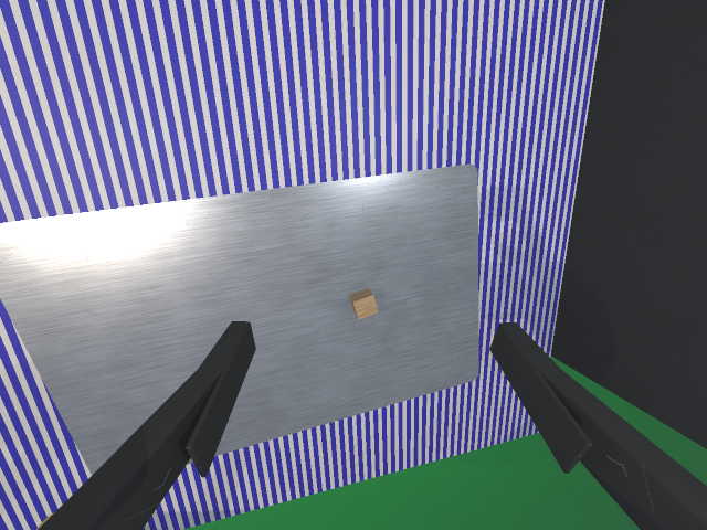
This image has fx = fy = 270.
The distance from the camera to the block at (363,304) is 285 millimetres.
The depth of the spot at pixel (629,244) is 475 millimetres.
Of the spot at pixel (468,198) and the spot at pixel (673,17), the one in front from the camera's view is the spot at pixel (468,198).
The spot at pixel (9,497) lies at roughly 273 millimetres from the camera.
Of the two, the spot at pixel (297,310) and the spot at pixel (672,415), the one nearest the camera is the spot at pixel (297,310).
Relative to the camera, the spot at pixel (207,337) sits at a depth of 279 millimetres.
